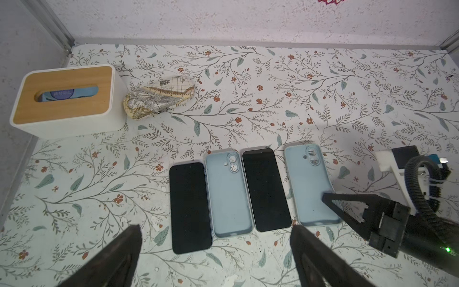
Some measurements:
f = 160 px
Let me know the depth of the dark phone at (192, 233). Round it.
28 centimeters
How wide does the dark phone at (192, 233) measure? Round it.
7 centimeters
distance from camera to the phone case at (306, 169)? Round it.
34 centimeters
